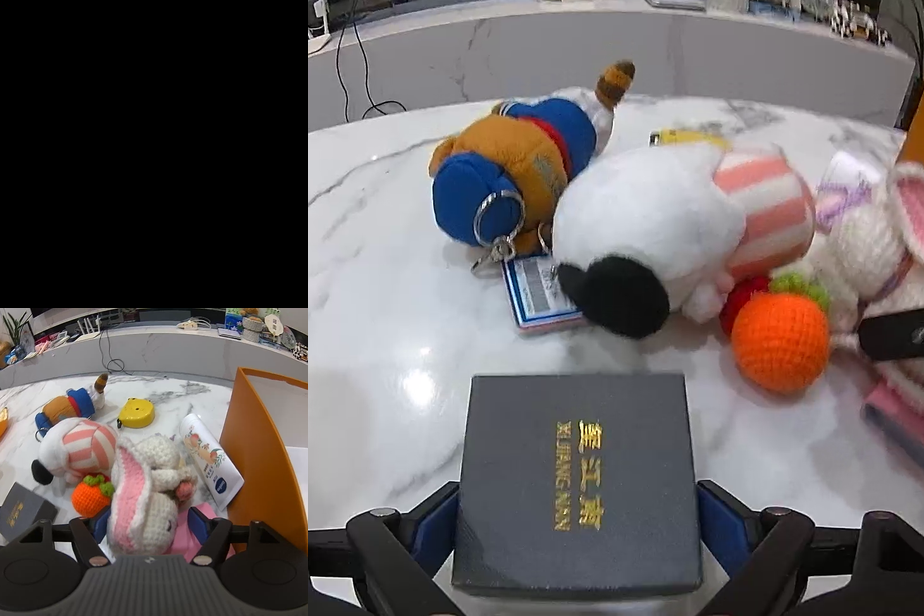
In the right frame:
The dark grey gift box at (578, 478) has a width of 0.07 m.
The marble table at (342, 308) sits 0.23 m from the camera.
